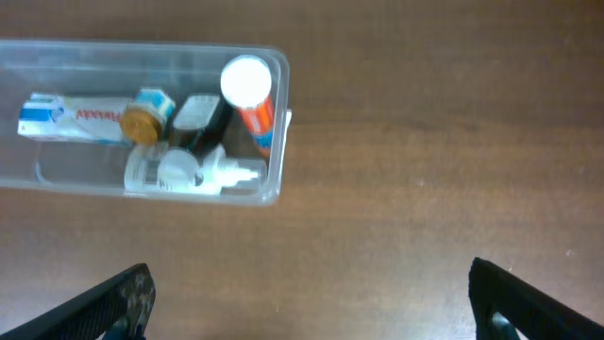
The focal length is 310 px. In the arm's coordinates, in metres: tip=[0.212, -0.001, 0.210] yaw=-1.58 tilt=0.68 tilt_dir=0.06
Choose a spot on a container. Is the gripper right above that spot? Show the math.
Container: pixel (72, 69)
Where the gripper would land: (311, 258)
Gap right in the picture: about -0.241 m
Gap up in the picture: about 0.183 m
Picture right, in the arm's axes = (cos(yaw), sin(yaw)) = (cos(-1.58), sin(-1.58)) = (-0.009, -1.000)
Picture up, in the arm's axes = (-sin(yaw), cos(yaw)) = (1.000, -0.009)
Move = gap right * picture right + gap up * picture up = -0.241 * (-0.009, -1.000) + 0.183 * (1.000, -0.009) = (0.185, 0.239) m
New position = tip + move = (0.212, -0.001) + (0.185, 0.239) = (0.397, 0.238) m
Length of the move = sqrt(0.185^2 + 0.239^2) = 0.302 m
Lined up (within 0.02 m)? 0.302 >= 0.02, so no
